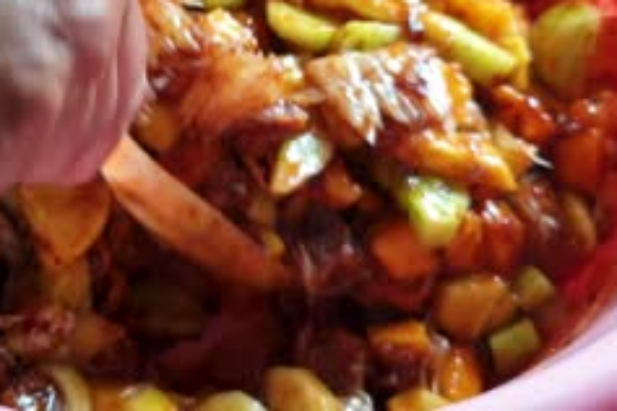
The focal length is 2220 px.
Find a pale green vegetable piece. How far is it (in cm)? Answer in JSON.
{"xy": [566, 45], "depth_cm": 71.3}
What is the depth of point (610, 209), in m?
0.698
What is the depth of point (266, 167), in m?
0.650
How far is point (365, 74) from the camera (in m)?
0.657
